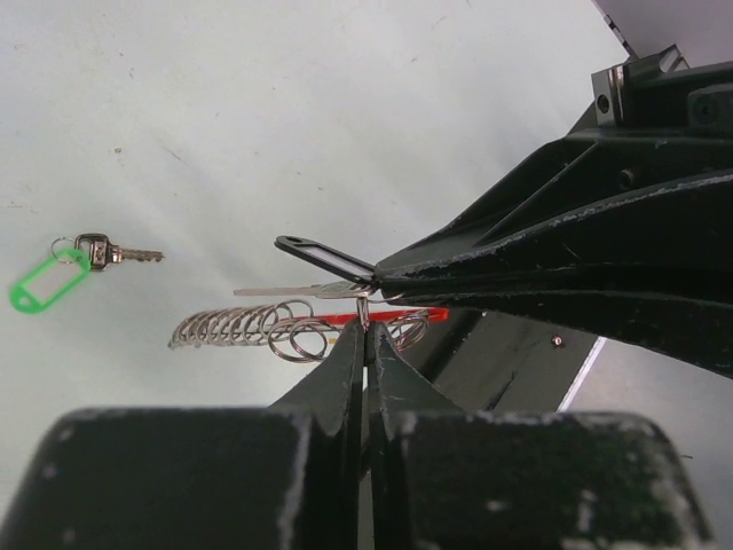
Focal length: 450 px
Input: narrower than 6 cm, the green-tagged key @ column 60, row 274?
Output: Yes
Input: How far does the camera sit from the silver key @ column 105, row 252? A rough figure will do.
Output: 0.29 m or so.
